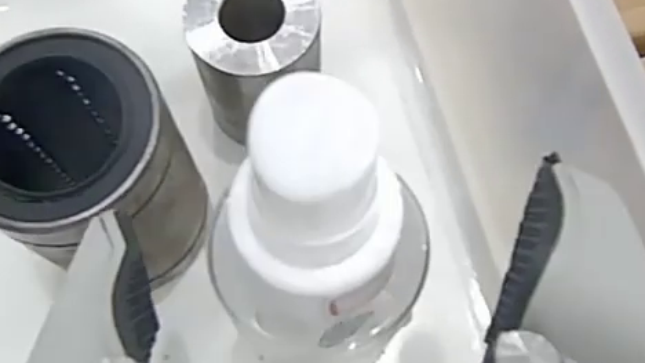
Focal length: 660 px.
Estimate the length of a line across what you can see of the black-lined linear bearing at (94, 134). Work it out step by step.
Actual span: about 4.9 cm
Edges: (32, 248), (138, 56)
Span in the image = sqrt((138 - 32)^2 + (248 - 56)^2) = 219 px
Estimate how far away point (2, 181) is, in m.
0.145
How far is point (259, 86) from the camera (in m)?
0.180
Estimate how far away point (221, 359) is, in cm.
20.1
